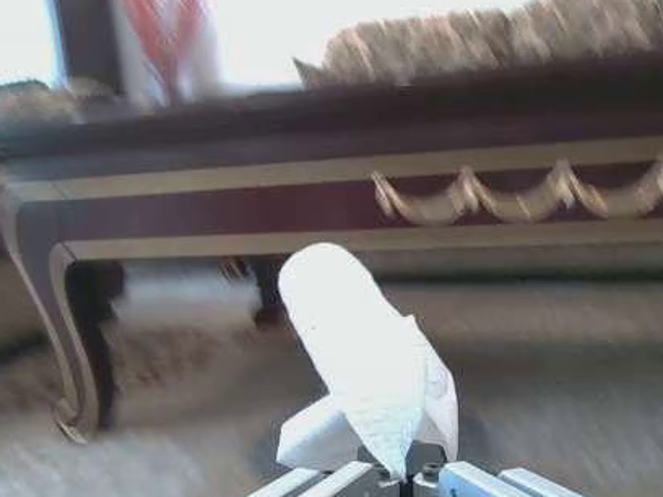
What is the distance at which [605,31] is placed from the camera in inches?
89.90

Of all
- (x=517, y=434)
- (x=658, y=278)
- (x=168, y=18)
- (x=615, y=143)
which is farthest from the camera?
(x=168, y=18)

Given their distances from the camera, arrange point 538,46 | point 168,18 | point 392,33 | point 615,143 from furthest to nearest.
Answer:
point 168,18, point 392,33, point 538,46, point 615,143

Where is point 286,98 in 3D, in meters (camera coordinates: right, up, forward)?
(-0.053, 0.180, 0.794)

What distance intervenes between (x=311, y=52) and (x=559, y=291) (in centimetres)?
170.2

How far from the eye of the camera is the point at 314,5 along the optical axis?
293.4cm

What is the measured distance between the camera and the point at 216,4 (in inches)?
121.53

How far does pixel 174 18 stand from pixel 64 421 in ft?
7.932

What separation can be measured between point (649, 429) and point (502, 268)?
104.6cm

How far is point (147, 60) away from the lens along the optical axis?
301.7 cm

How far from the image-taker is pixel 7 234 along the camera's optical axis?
3.347 feet

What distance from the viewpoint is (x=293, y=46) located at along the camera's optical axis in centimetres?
299.3

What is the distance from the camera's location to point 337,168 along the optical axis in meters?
0.818

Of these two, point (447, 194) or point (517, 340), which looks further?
point (517, 340)

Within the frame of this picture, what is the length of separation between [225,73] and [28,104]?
4.868 ft

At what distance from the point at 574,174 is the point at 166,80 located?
2.622m

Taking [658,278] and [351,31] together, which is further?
[351,31]

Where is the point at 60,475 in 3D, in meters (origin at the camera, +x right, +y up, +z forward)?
(-0.396, -0.332, 0.924)

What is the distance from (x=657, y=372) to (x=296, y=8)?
7.816 feet

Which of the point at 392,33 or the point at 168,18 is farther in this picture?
the point at 168,18

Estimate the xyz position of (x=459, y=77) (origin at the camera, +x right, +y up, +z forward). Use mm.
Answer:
(143, 190, 723)

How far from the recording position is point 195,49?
10.365 feet

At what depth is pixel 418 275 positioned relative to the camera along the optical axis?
2002mm
